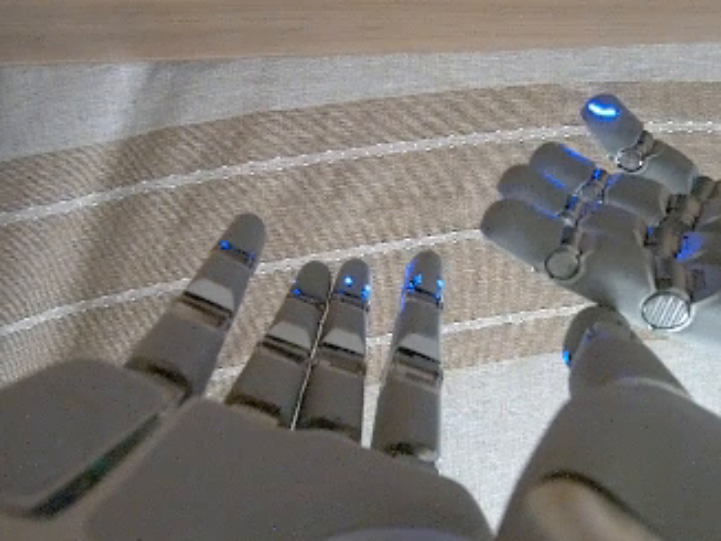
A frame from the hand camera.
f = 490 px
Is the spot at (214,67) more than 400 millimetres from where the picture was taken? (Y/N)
Y.
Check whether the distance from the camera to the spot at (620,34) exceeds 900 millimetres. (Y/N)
N.
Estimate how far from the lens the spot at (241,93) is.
Approx. 603 millimetres.
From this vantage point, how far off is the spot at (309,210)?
Approx. 613 millimetres.
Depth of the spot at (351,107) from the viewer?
Approx. 609 millimetres.
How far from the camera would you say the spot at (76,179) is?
Approx. 598 millimetres.
